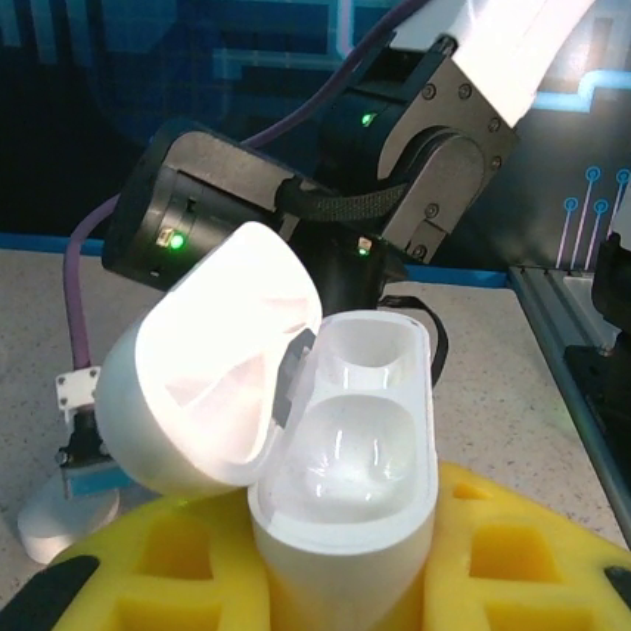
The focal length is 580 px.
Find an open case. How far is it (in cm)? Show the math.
Pixel: (350, 454)
Opposite edges: (165, 295), (429, 545)
Size in the image = sqrt((429 - 165)^2 + (545 - 295)^2) = 364 px
Actual size: about 4.2 cm
Distance from the camera = focal length * actual size / size in the image = 580 * 4.2 / 364 = 6.7 cm
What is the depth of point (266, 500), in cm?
6.3
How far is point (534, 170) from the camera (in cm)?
68.4
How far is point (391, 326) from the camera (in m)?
0.098
